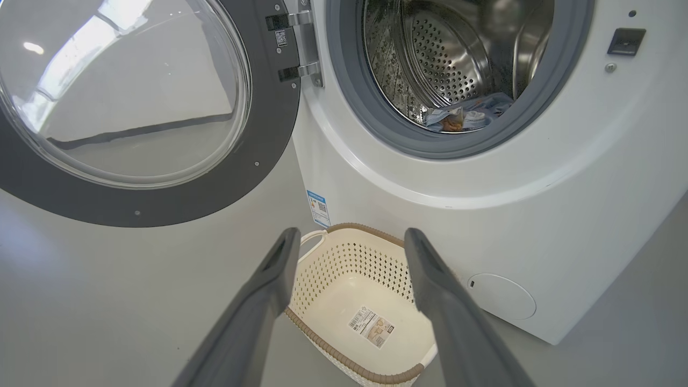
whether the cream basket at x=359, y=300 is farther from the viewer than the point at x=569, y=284 yes
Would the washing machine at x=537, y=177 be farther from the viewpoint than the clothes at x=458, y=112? no
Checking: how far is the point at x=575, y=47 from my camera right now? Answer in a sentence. The point at x=575, y=47 is at a depth of 22.8 centimeters.
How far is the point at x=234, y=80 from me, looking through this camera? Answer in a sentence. The estimated depth of the point at x=234, y=80 from the camera is 36.4 centimeters.
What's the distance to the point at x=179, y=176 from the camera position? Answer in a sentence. In this image, the depth of the point at x=179, y=176 is roughly 39.1 centimeters.
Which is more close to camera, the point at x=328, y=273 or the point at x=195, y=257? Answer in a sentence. Comparing how far the point at x=328, y=273 and the point at x=195, y=257 are from the camera, the nearer is the point at x=328, y=273.
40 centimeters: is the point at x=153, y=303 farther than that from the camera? yes
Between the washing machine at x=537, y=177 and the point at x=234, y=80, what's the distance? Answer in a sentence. The vector from the washing machine at x=537, y=177 to the point at x=234, y=80 has a length of 40.9 centimeters.
